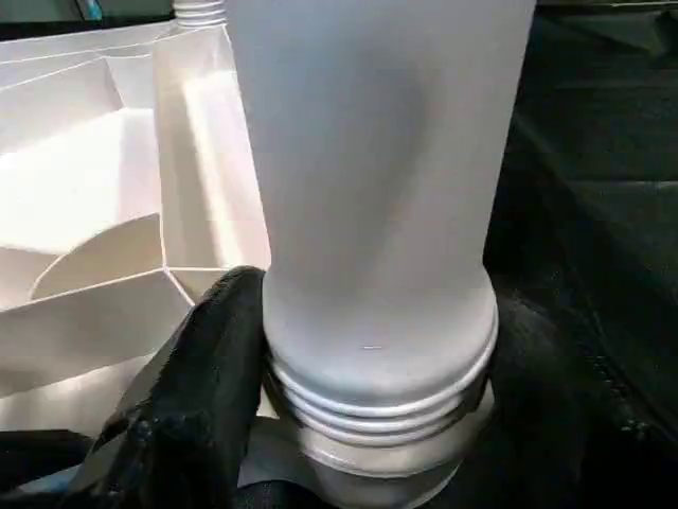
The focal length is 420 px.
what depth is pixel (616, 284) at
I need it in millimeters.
I'd say 178 millimeters.

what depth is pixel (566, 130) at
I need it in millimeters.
I'd say 289 millimeters.

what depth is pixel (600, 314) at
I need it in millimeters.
I'd say 166 millimeters.

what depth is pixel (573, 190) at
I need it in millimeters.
I'd say 232 millimeters.

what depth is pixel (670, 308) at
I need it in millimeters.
I'd say 166 millimeters.

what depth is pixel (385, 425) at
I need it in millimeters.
I'd say 76 millimeters.

